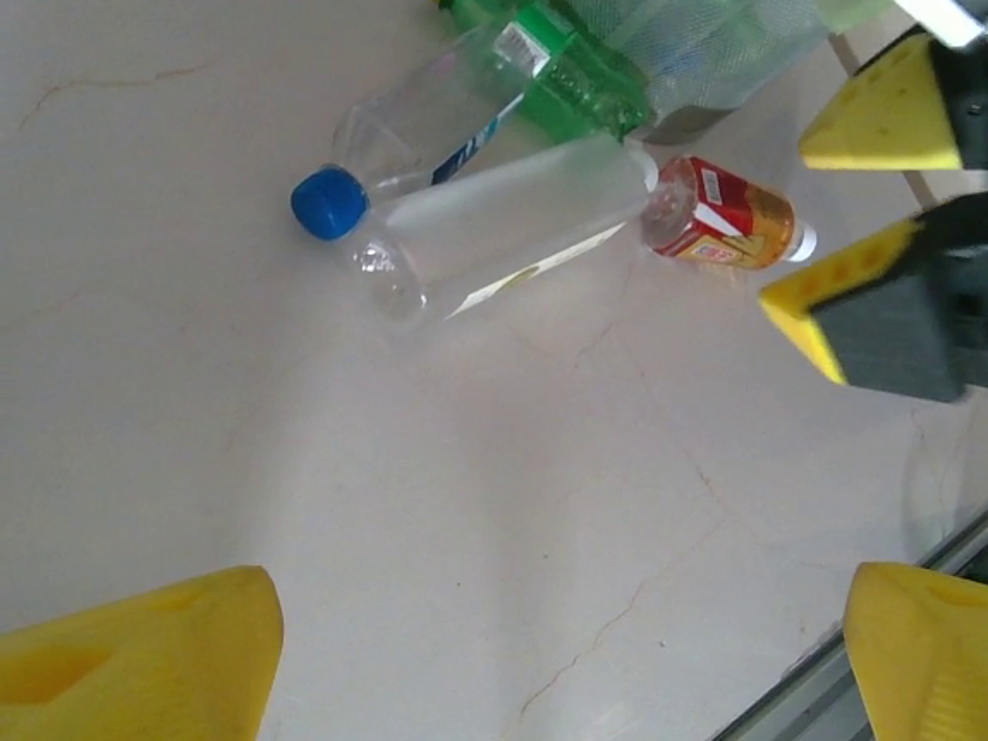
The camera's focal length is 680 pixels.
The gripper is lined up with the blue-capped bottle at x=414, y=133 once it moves 7.4 cm to the left and 2.1 cm up.
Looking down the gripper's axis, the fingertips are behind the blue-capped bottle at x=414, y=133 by 29.1 cm.
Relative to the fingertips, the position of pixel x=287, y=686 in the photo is lower.
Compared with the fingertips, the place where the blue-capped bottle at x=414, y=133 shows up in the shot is higher.
